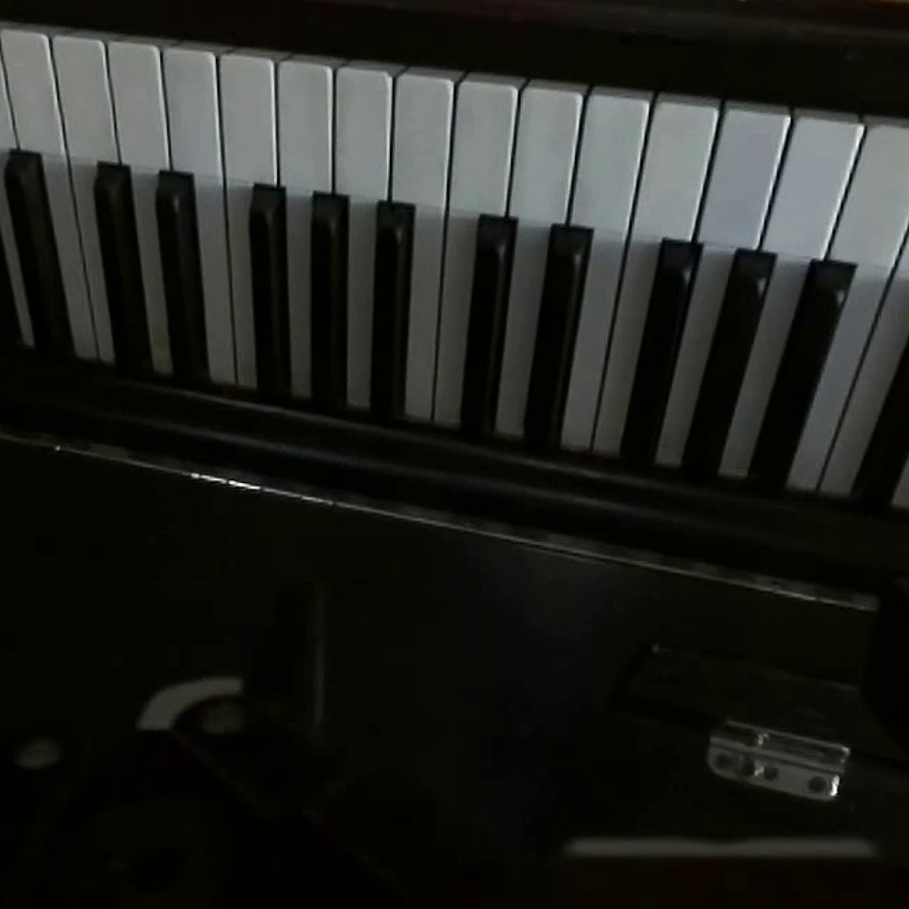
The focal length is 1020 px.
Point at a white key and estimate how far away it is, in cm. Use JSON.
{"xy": [685, 120], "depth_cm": 35.8}
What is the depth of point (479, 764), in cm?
39.0
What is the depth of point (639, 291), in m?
0.396
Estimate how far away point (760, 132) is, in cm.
35.3
